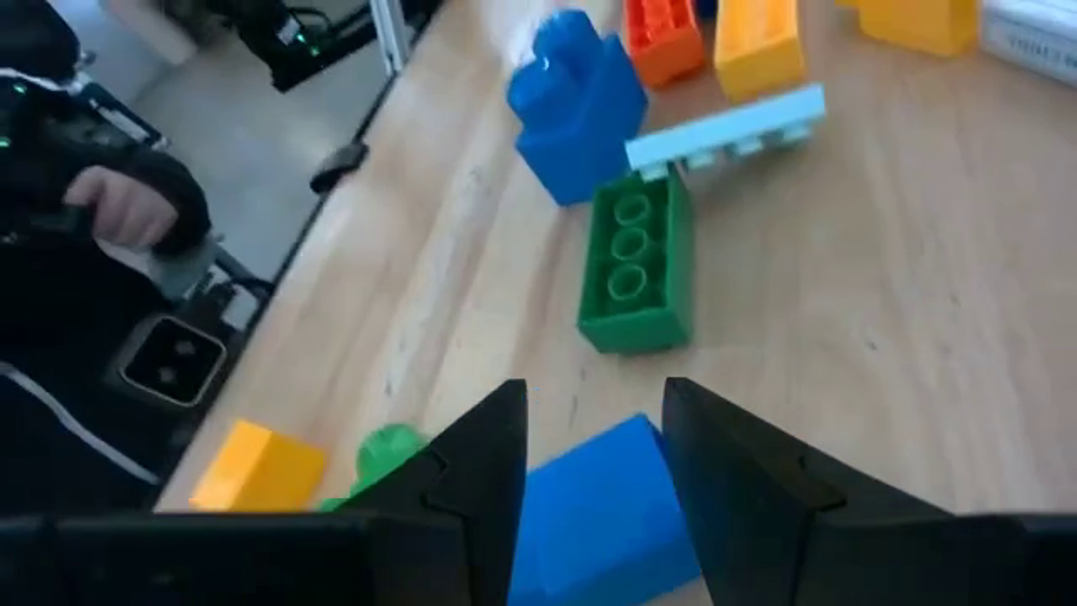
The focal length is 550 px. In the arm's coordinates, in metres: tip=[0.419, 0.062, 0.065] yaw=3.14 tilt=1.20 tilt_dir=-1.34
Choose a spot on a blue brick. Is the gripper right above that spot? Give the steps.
Blue brick: at (593, 515)
Where the gripper would land: (653, 464)
Offset right in the picture ~ -0.017 m
Offset up in the picture ~ -0.009 m
Picture right, in the arm's axes = (cos(yaw), sin(yaw)) = (cos(3.14), sin(3.14)) = (-1.000, 0.002)
Picture up, in the arm's axes = (-sin(yaw), cos(yaw)) = (-0.002, -1.000)
Move = offset right * picture right + offset up * picture up = -0.017 * (-1.000, 0.002) + (-0.009) * (-0.002, -1.000) = (0.017, 0.009) m
Target = tip + move = (0.419, 0.062) + (0.017, 0.009) = (0.436, 0.071) m
Distance to move = sqrt(0.017**2 + 0.009**2) = 0.019 m
Lined up (within 0.02 m)? 0.019 < 0.02, so yes
